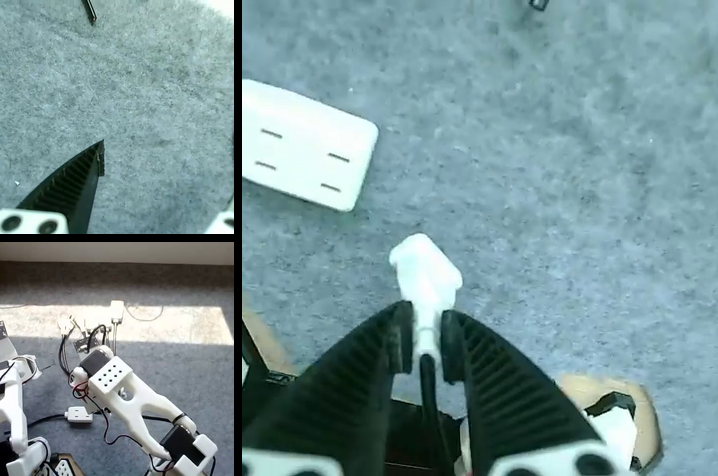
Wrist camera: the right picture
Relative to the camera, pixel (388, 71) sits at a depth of 148 mm.
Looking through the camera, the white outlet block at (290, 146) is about 140 mm away.
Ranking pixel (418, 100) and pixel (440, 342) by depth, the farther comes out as pixel (418, 100).
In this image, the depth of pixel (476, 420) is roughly 88 mm.
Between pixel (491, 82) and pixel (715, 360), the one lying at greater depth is pixel (715, 360).
